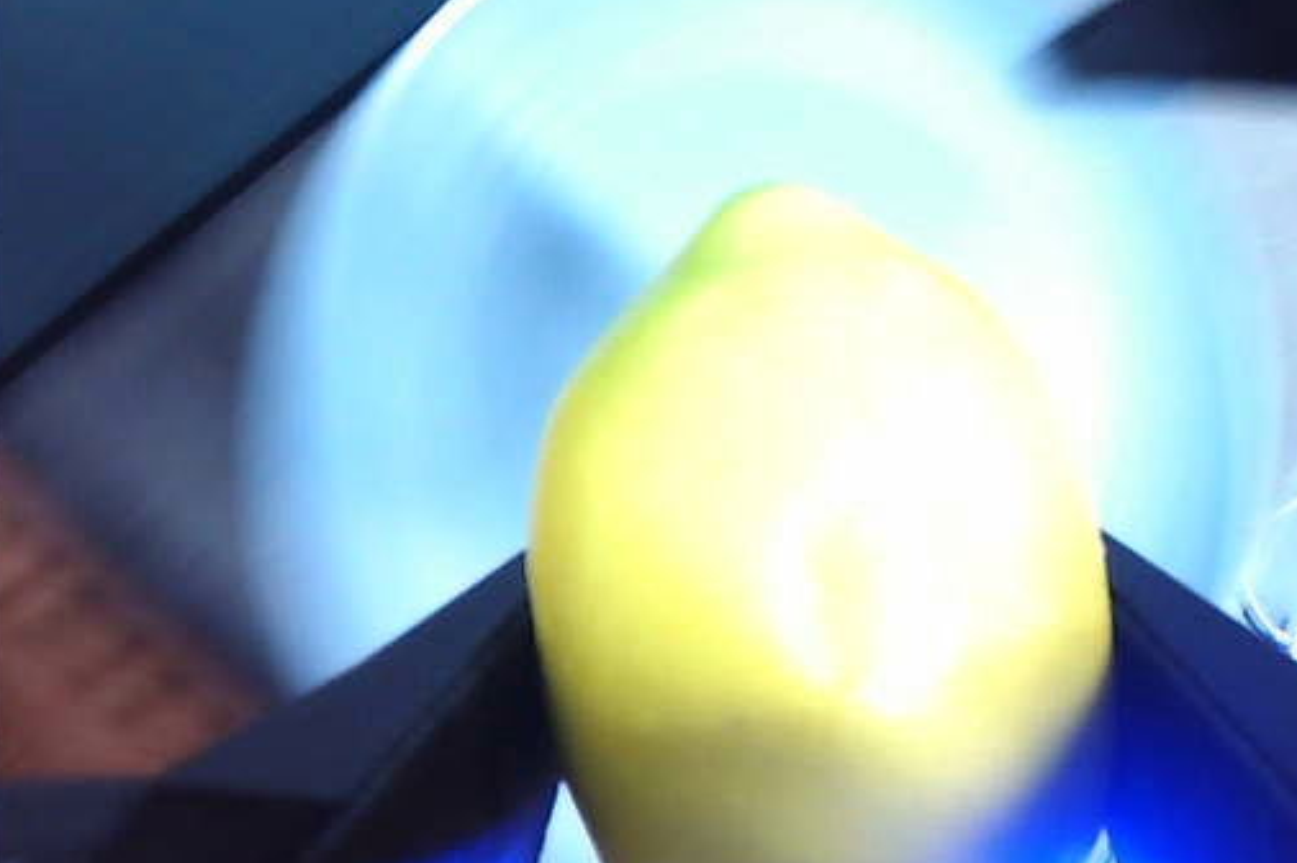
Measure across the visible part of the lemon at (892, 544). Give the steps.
True size ≈ 4.9 cm
Opposite edges: (536, 618), (1087, 504)
Apparent size = √((1087 − 536)² + (618 − 504)²) = 563 px
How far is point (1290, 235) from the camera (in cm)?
39.5
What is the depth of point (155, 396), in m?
0.28
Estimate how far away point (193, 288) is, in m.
0.30
